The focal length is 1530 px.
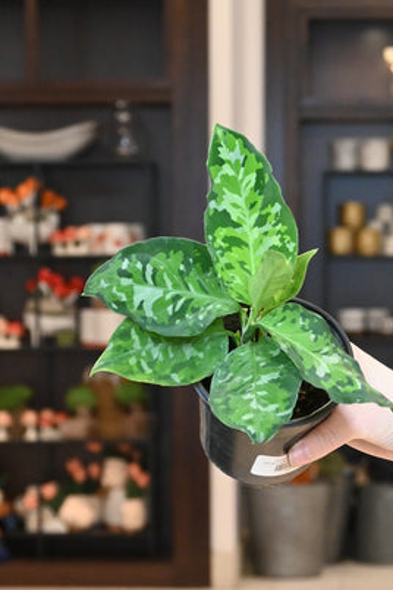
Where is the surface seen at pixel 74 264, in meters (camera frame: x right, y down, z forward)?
(-0.52, -0.13, 6.56)

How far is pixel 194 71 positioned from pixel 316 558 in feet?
6.74

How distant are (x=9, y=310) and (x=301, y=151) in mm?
1464

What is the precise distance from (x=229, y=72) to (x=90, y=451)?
1.79m

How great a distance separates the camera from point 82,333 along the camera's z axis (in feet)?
20.8

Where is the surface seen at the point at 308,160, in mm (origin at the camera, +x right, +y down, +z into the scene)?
(505, -604, 6879)

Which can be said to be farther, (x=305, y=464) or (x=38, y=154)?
(x=38, y=154)

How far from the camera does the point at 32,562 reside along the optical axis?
6.23 metres

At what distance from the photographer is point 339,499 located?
6.50 m

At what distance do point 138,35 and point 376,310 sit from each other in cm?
159

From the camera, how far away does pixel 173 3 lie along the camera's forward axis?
6.16 m

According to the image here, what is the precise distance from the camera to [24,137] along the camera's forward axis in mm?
6298

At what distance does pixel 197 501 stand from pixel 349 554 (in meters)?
0.92

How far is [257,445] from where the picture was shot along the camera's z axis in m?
0.97

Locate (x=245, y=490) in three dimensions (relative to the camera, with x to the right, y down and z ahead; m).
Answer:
(0.21, 0.84, 6.56)

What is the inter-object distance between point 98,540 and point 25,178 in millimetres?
1589

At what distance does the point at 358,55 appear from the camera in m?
6.91

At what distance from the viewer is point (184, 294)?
0.89 m

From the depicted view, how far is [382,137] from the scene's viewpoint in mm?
6892

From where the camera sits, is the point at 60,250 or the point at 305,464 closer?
the point at 305,464
